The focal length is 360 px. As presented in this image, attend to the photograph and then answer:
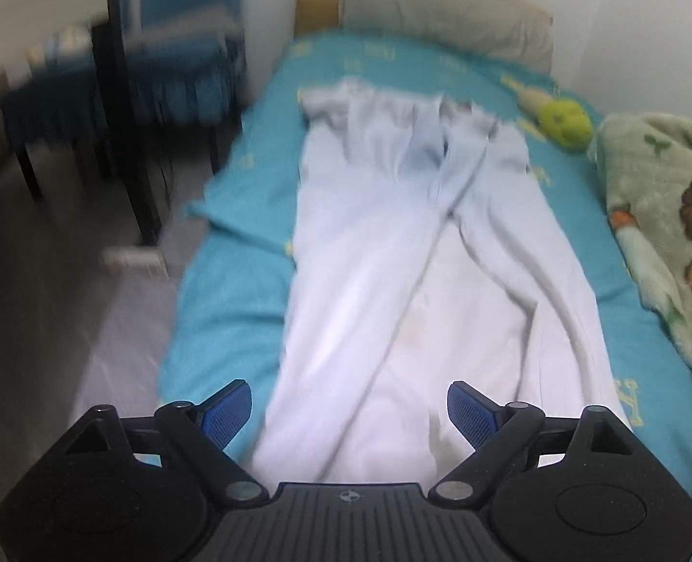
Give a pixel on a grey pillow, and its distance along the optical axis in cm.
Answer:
(447, 15), 77.3 cm

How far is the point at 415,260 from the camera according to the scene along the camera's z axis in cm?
29.2

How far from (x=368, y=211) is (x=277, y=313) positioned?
127 millimetres

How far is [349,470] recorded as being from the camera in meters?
0.183

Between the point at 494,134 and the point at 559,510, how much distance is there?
0.482 meters

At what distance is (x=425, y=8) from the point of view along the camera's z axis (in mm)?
770

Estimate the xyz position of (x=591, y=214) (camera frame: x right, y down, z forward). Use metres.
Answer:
(0.352, -0.101, 0.425)

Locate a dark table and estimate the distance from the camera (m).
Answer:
[118, 107], 0.544 m

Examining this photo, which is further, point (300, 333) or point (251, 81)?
point (251, 81)

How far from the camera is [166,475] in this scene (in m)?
0.057

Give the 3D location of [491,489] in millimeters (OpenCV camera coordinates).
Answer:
(29, 42, 59)

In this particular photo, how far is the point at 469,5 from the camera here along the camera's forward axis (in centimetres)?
74.9

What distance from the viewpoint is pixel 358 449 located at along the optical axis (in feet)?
0.630

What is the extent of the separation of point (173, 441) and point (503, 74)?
1.034 metres

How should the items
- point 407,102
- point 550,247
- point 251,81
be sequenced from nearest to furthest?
point 550,247 < point 407,102 < point 251,81

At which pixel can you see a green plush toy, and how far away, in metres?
(564, 121), 0.540 metres

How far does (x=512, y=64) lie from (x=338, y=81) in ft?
2.096

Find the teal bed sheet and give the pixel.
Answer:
[230,277]

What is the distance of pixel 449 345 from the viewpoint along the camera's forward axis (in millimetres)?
243

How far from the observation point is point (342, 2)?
0.793m

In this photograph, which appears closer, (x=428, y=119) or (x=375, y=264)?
(x=375, y=264)
